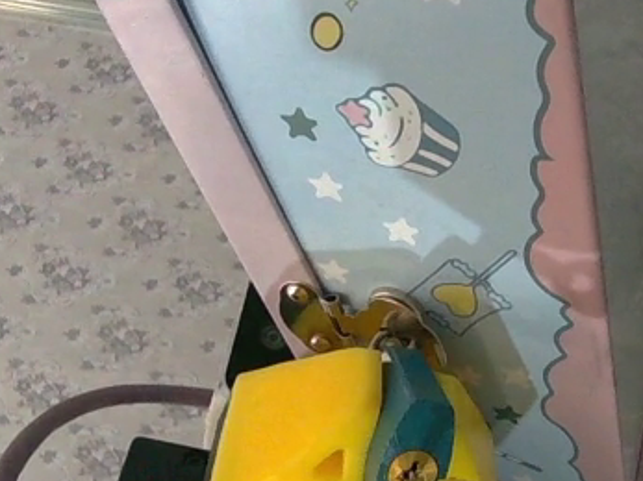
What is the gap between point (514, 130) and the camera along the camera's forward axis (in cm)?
9.3

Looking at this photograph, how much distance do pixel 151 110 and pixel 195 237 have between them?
0.154 m

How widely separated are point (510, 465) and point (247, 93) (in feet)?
0.321

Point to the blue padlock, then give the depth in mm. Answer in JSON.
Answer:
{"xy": [403, 415], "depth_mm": 112}

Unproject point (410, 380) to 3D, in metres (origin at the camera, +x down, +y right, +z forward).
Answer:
(0.023, 0.015, 0.117)

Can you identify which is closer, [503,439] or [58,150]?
[503,439]

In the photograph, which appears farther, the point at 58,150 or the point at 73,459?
the point at 58,150

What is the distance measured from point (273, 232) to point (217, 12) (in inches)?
1.68

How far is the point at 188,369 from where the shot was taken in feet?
2.454

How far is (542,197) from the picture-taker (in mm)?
99

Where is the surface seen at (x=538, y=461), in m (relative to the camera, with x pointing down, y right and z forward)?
(0.047, 0.046, 0.147)

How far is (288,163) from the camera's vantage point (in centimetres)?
11.8

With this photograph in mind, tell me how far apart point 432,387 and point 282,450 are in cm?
2.8

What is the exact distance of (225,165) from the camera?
122 millimetres

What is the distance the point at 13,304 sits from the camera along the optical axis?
75.5cm

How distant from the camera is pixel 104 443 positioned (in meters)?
0.723

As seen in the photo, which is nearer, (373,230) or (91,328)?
(373,230)

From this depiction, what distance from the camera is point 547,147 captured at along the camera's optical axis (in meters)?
0.093
